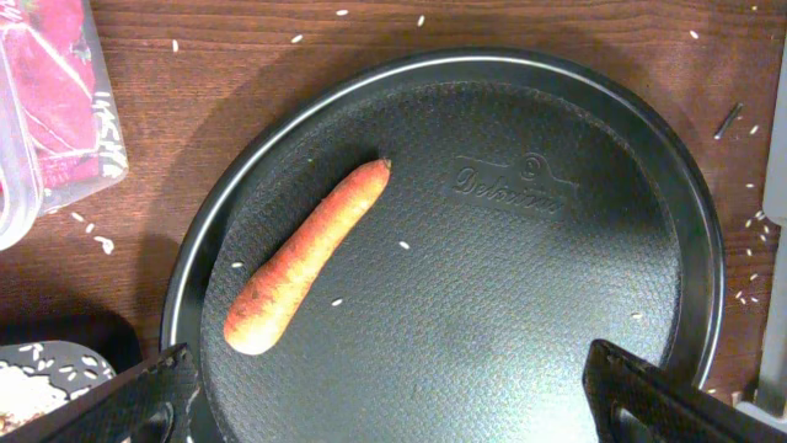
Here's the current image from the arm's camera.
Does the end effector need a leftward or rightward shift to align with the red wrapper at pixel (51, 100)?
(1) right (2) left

(2)

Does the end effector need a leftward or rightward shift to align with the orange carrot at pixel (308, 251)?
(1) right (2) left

(2)

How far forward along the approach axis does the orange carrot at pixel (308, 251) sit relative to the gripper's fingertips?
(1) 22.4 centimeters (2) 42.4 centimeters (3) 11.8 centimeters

(3)

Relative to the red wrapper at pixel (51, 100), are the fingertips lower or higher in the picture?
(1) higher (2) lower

(2)

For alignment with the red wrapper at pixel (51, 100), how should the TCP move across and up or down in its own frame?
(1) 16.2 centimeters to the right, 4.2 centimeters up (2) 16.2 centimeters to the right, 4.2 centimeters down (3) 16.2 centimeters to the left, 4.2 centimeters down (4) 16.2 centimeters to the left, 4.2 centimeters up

(4)

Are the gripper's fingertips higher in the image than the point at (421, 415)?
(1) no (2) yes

(2)

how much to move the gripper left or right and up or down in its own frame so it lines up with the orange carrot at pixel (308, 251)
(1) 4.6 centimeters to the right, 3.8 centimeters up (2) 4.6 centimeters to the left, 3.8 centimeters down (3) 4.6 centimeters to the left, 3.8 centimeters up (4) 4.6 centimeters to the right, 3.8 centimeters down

(2)

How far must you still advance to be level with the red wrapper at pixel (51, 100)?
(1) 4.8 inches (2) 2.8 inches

(1)

